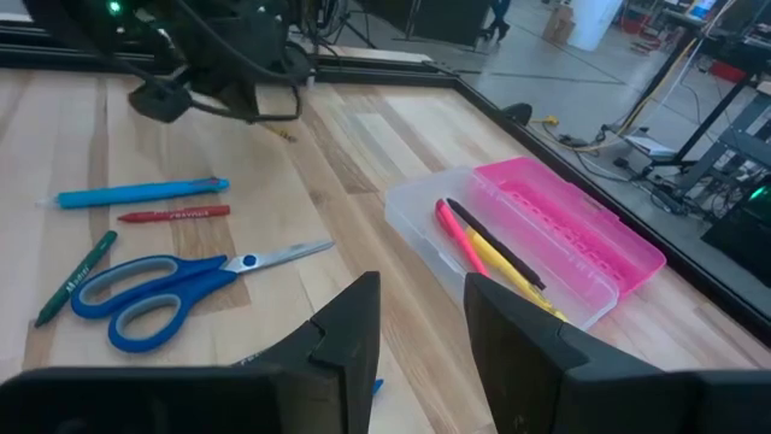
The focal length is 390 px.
**To stack the red crayon at pixel x=205, y=211 on top of the pink pen at pixel x=448, y=223, which way across the picture must the red crayon at pixel x=205, y=211 be moved, right or left?**
Right.

**If the pink pen at pixel x=448, y=223 were slid straight toward the red crayon at pixel x=205, y=211, would it move right or left across the image?**
Left.

